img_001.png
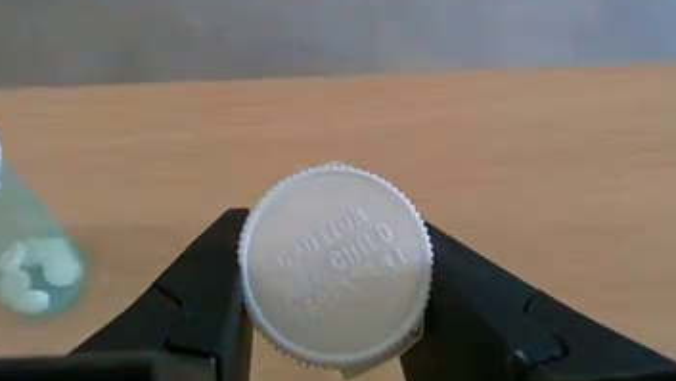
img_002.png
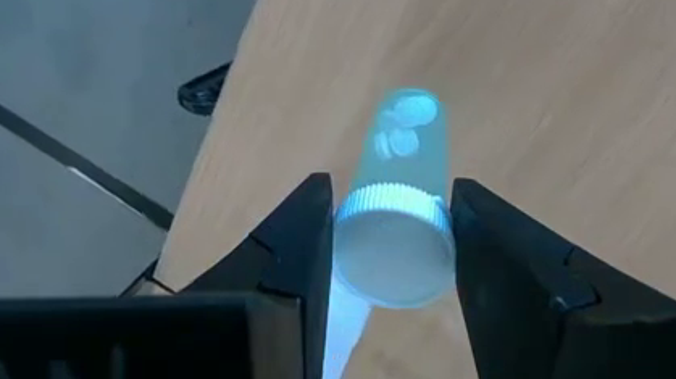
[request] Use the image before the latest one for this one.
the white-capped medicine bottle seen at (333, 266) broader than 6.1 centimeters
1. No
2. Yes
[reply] 1
